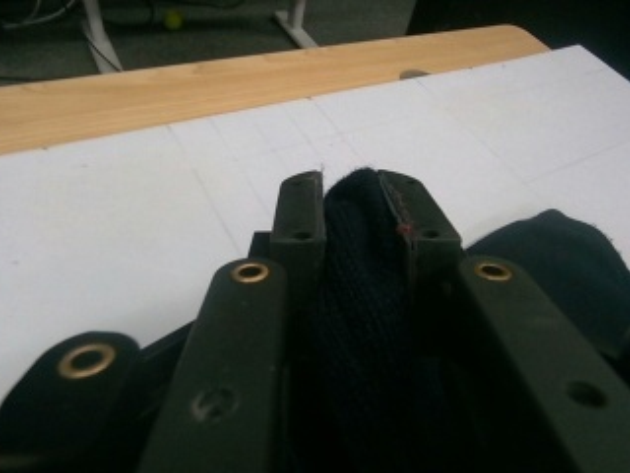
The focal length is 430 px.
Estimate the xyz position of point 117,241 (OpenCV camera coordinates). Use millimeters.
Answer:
(-112, 3, 243)

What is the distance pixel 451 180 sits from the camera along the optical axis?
0.331 meters

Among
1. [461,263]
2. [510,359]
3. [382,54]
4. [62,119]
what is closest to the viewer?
[510,359]

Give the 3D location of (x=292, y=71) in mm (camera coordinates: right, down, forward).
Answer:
(-22, -160, 413)

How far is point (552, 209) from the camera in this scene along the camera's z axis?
31.2 cm

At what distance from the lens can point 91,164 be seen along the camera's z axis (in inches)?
10.78

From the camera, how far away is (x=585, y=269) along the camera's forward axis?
0.258 metres

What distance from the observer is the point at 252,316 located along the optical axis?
2.61 inches

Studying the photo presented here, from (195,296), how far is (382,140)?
198 millimetres

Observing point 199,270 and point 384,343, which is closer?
point 384,343

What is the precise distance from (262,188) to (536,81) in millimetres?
351

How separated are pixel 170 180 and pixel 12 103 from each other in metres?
0.151

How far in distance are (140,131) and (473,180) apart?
252mm

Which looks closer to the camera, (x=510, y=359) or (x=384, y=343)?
(x=510, y=359)

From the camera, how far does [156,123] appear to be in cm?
33.5

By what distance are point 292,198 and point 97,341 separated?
0.054 m

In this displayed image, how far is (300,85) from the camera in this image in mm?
400

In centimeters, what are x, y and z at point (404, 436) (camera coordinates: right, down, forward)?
(1.7, 3.7, 7.8)

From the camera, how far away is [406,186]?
10.8 cm

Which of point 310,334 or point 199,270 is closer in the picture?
point 310,334

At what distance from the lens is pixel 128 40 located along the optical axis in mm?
1486

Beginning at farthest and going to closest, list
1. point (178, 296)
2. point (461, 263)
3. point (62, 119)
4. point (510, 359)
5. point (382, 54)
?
point (382, 54) → point (62, 119) → point (178, 296) → point (461, 263) → point (510, 359)

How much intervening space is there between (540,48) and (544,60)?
0.080 metres
